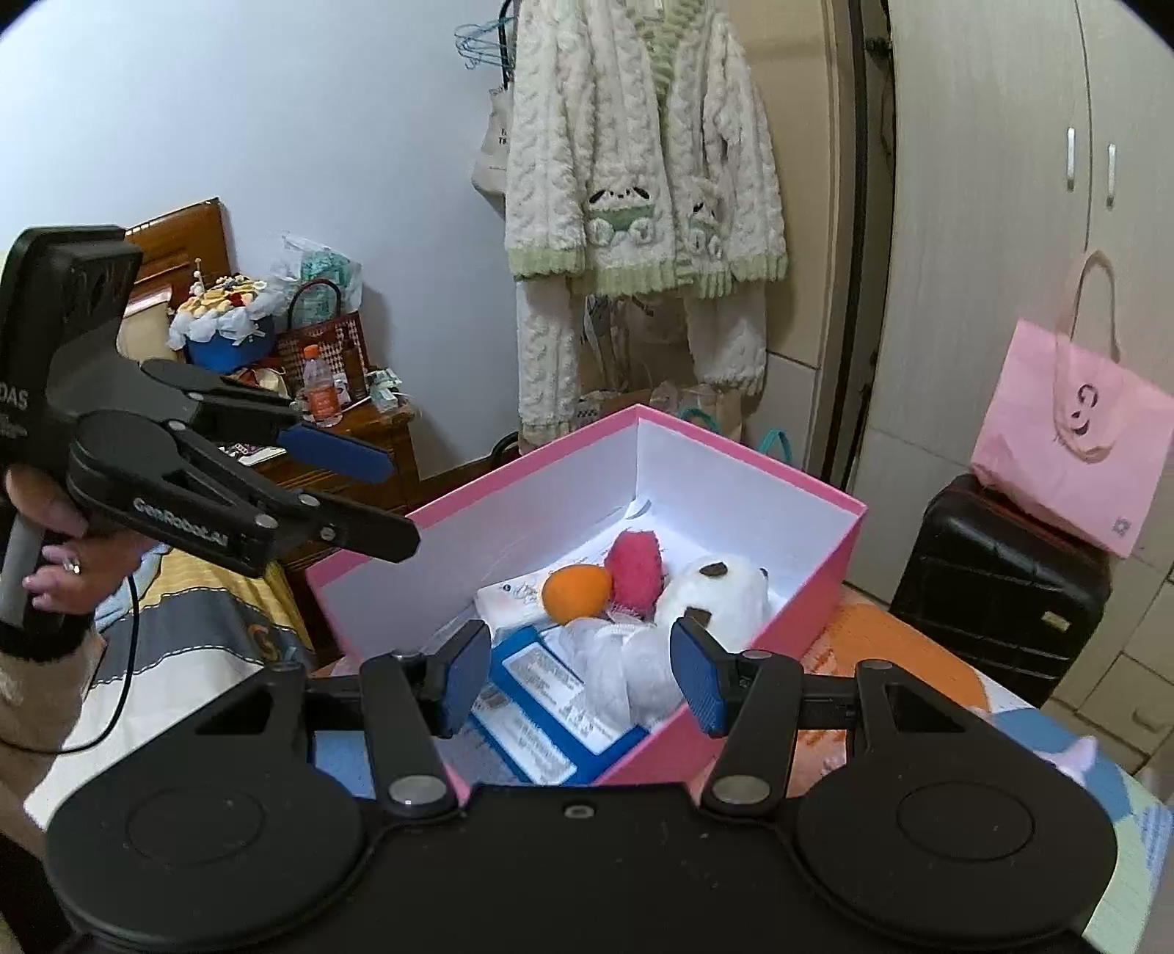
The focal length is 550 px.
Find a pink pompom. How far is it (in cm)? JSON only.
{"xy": [633, 558], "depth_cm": 38.1}
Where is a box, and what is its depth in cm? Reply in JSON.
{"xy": [642, 468], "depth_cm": 47.2}
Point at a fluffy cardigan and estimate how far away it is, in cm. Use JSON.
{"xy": [642, 180], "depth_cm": 80.1}
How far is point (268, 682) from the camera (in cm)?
7.9
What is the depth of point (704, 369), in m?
1.22
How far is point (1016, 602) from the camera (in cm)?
61.5
